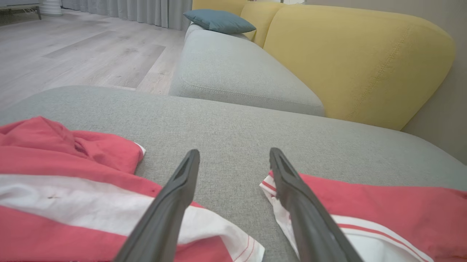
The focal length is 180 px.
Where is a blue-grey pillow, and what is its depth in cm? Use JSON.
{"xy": [219, 21], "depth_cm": 141.8}
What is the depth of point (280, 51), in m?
1.172
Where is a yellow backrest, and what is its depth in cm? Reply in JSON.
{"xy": [369, 56], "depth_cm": 56.1}
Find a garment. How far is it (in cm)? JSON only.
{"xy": [77, 199], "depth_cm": 12.3}
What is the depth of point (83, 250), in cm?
10.9
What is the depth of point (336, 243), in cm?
5.3
